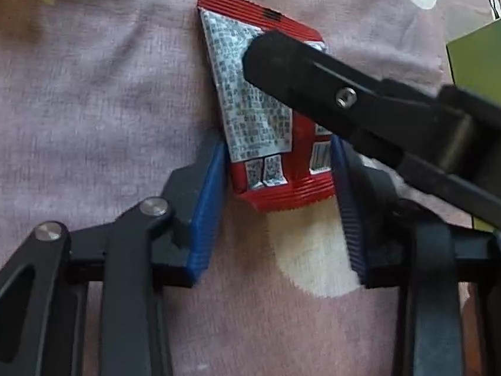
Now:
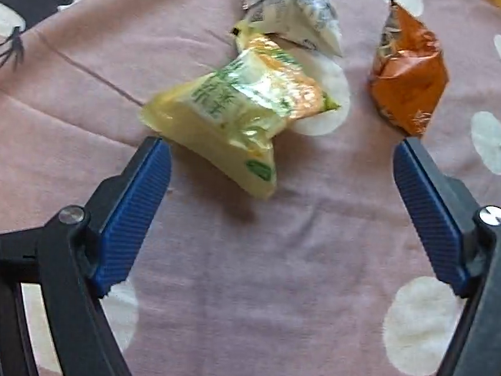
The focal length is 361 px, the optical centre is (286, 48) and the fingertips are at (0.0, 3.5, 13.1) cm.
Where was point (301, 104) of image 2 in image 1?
out of view
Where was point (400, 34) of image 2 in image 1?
out of view
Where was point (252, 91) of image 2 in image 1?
out of view
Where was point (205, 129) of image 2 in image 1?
out of view
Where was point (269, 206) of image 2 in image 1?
[66, 16]
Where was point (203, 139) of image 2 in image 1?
out of view
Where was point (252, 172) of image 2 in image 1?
out of view
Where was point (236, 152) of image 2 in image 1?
out of view
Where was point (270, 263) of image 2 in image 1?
[62, 112]
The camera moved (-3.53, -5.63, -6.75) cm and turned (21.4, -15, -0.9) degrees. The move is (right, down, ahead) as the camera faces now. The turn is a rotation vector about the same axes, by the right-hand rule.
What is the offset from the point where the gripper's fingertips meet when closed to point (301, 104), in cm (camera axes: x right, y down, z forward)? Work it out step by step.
In image 1: out of view, so can't triangulate
Estimated depth ≈ 19.5 cm
Right of the camera = (x - centre x) * depth / focal length = (301 - 286) * 19.5 / 361 = 0.8 cm
Down from the camera = (y - centre y) * depth / focal length = (104 - 48) * 19.5 / 361 = 3.0 cm
Offset = (right, down, depth) - fingertips = (0.8, 3.0, 19.5) - (0.0, 3.5, 13.1) = (0.8, -0.5, 6.4) cm
Between the fingers? no
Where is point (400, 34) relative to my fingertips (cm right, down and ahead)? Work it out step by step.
In image 1: out of view, so can't triangulate
Estimated depth ≈ 26.0 cm
Right of the camera ≈ 8.5 cm
Down from the camera ≈ -1.0 cm
Offset = (right, down, depth) - fingertips = (8.5, -1.0, 26.0) - (0.0, 3.5, 13.1) = (8.5, -4.5, 12.9) cm
Between the fingers? no
